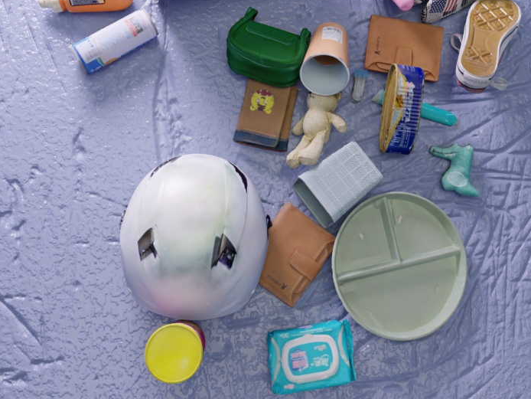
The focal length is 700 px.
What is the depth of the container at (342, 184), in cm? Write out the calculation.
Opposite edges: (307, 207), (370, 159)
Real size parallel to the image plane ≈ 12.7 cm
Apparent size = √((370 - 307)² + (207 - 159)²) = 79 px
Depth = focal length · real size / apparent size = 700 · 12.7 / 79 = 112.5 cm
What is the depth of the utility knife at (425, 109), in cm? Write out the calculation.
Opposite edges: (374, 95), (456, 120)
Real size parallel to the image plane ≈ 14.6 cm
Apparent size = √((456 - 374)² + (120 - 95)²) = 86 px
Depth = focal length · real size / apparent size = 700 · 14.6 / 86 = 118.8 cm
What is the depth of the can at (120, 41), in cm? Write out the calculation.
Opposite edges: (79, 59), (153, 20)
Real size parallel to the image plane ≈ 13.6 cm
Apparent size = √((153 - 79)² + (59 - 20)²) = 84 px
Depth = focal length · real size / apparent size = 700 · 13.6 / 84 = 113.3 cm
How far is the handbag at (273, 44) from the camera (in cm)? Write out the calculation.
Opposite edges: (227, 34), (302, 62)
Real size parallel to the image plane ≈ 13.1 cm
Apparent size = √((302 - 227)² + (62 - 34)²) = 80 px
Depth = focal length · real size / apparent size = 700 · 13.1 / 80 = 114.6 cm
